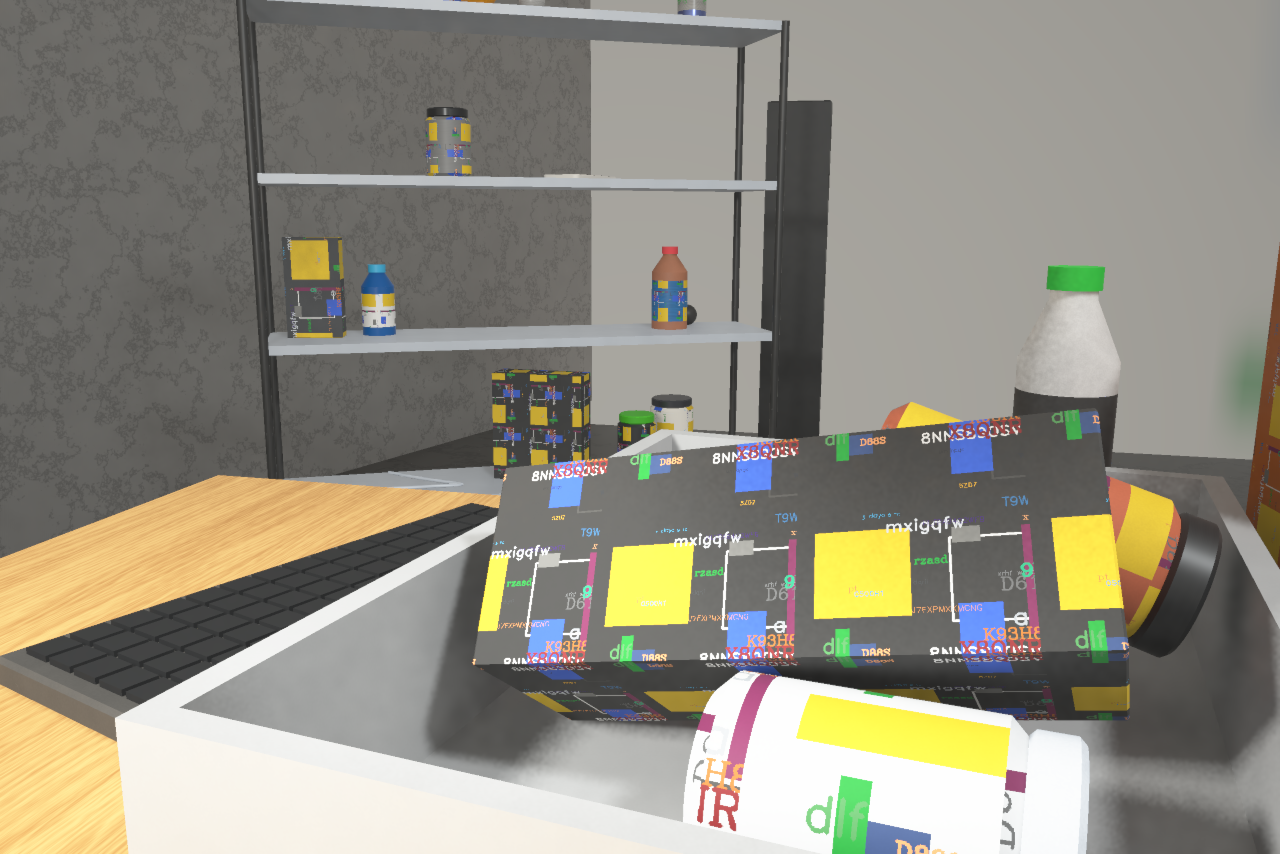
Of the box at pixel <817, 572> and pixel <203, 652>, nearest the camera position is the box at pixel <817, 572>.
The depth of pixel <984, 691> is 0.33 meters.
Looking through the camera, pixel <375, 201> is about 4.24 meters away.
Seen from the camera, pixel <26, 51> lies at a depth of 2.97 meters.
